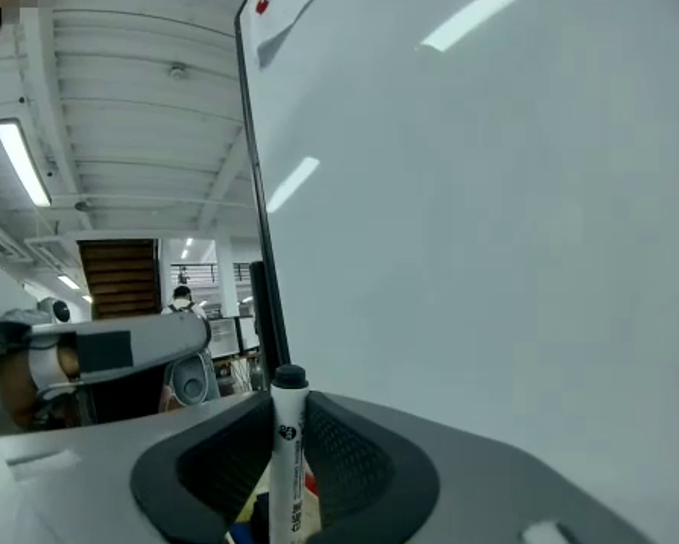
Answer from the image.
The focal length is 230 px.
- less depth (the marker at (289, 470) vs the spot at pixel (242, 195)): The marker at (289, 470)
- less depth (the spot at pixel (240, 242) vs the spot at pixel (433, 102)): The spot at pixel (433, 102)
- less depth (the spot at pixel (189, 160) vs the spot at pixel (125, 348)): The spot at pixel (125, 348)
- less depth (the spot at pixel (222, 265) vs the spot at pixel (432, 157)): The spot at pixel (432, 157)
